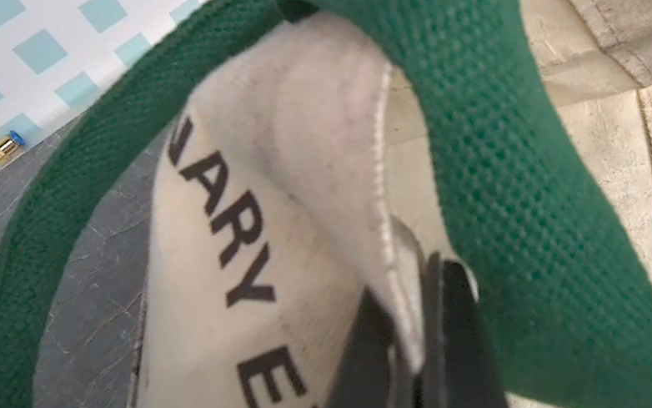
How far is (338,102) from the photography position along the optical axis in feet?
0.272

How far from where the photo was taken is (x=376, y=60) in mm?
81

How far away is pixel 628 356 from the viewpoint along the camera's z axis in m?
0.087

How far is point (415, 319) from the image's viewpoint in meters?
0.078

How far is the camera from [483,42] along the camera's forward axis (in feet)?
0.253

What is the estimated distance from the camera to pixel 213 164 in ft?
0.374

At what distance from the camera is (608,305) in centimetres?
8.5

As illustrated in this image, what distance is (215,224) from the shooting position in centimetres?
11.2

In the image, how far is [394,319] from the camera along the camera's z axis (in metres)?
0.079
